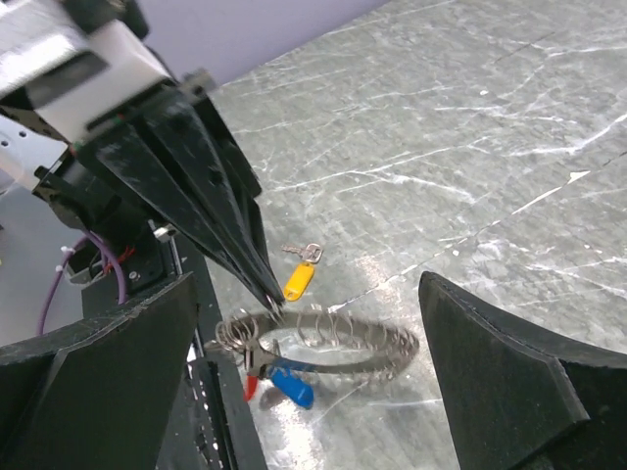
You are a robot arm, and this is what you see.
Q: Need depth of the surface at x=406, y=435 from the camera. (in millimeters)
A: 320 millimeters
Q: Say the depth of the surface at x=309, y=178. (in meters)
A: 0.514 meters
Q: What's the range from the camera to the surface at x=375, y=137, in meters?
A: 0.526 meters
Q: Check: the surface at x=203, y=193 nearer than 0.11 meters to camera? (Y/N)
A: N
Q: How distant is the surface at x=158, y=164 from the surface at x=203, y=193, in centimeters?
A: 2.7 centimeters
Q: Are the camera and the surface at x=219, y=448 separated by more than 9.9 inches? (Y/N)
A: Y
